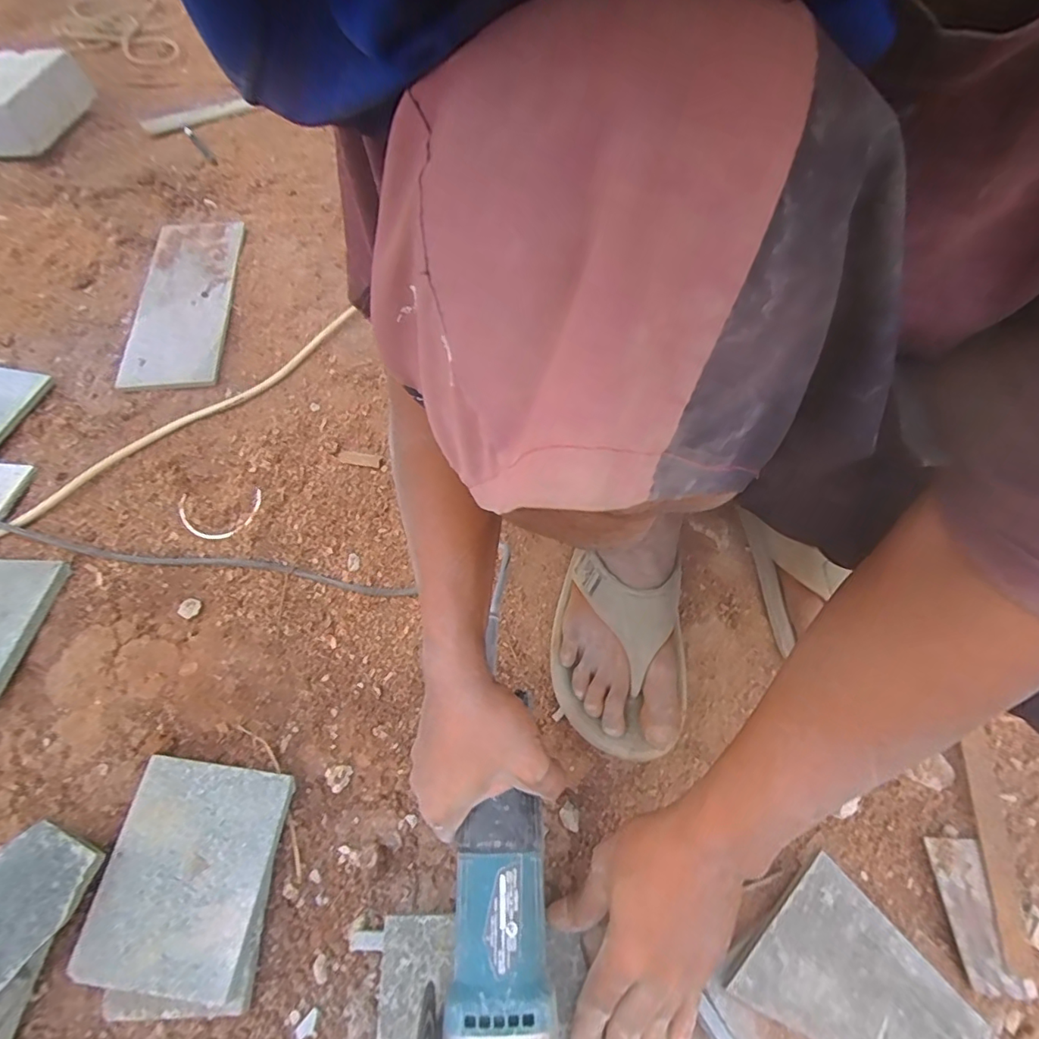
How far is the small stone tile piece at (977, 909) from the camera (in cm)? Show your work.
Edge pixels: (942, 837), (1008, 997)
Actual size: about 14.9 cm
Size in the image = sqrt((1008 - 942)^2 + (997 - 837)^2) = 173 px
Focal length: about 530 px
Distance from the camera = focal length * actual size / size in the image = 530 * 14.9 / 173 = 45.6 cm
